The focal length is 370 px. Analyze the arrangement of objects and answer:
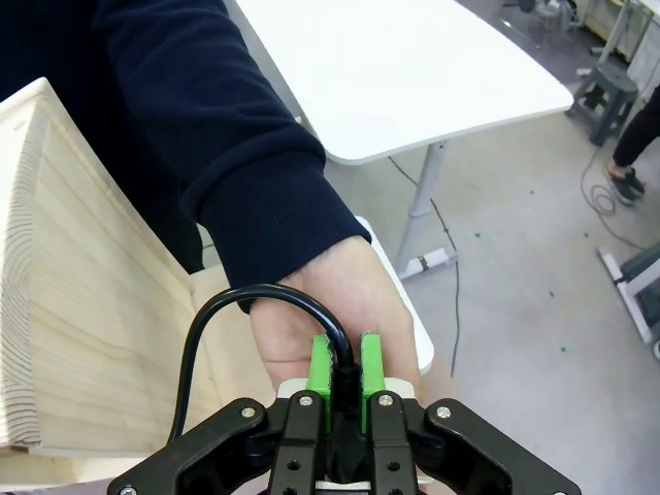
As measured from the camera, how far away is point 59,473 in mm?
267

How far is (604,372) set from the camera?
1.210 metres

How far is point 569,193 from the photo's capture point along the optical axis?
64.70 inches

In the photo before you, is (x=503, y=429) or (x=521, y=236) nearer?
(x=503, y=429)

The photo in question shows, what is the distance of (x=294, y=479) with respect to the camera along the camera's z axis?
74mm

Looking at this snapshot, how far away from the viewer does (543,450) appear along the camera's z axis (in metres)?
1.097

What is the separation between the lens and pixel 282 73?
2.269ft

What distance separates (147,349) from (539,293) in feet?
5.015

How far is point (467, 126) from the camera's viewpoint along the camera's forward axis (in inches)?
24.62

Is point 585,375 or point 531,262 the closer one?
point 585,375

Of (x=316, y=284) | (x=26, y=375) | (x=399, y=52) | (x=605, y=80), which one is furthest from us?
(x=605, y=80)

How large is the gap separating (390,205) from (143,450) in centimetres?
151.0

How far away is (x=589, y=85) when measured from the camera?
5.593ft

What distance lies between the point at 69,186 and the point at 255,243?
0.122 metres

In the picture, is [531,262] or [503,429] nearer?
[503,429]

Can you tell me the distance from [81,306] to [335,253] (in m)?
0.137

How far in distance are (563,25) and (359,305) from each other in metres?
3.304

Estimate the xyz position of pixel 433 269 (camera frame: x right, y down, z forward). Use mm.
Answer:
(408, 55, 1447)

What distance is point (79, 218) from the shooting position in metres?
0.188

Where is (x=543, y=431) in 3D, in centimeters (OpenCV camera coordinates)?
(79.9, 65.9, 113.0)

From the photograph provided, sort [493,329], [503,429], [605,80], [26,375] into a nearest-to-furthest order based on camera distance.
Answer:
1. [26,375]
2. [503,429]
3. [493,329]
4. [605,80]

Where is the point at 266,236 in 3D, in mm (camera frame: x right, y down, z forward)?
(-34, -10, 198)

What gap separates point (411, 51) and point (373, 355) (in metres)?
0.805
